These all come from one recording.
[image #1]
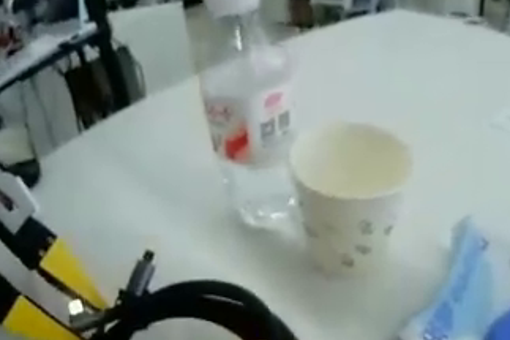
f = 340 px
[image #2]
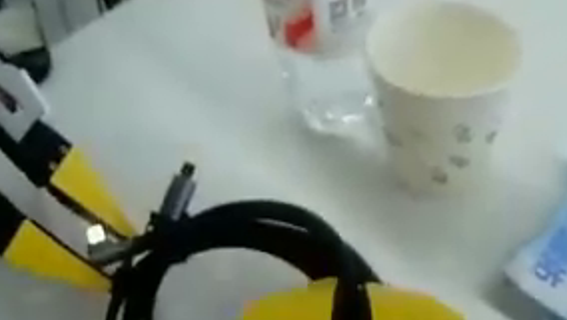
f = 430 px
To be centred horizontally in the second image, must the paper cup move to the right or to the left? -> left
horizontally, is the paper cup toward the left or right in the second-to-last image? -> right
